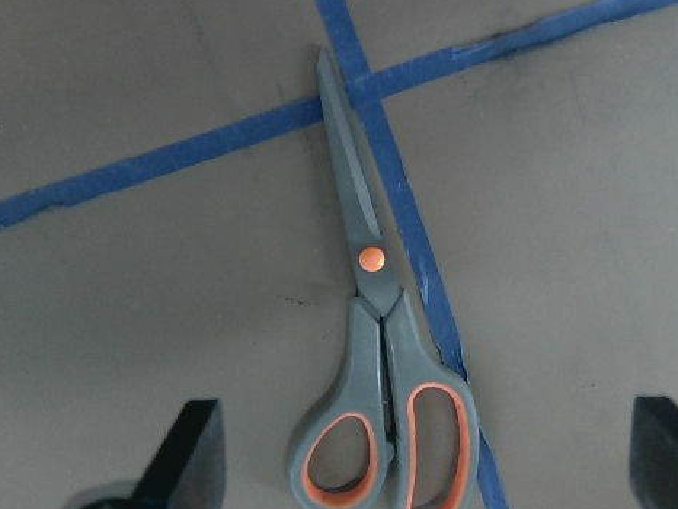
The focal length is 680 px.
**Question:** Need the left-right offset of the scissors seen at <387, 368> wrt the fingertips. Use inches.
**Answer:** 0.4 inches left, approximately.

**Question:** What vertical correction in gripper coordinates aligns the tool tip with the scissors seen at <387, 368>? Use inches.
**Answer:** It's 1.5 inches down in the gripper's frame.

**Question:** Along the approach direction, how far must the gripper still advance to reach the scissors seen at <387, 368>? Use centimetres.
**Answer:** Roughly 12.2 centimetres ahead of the tips.

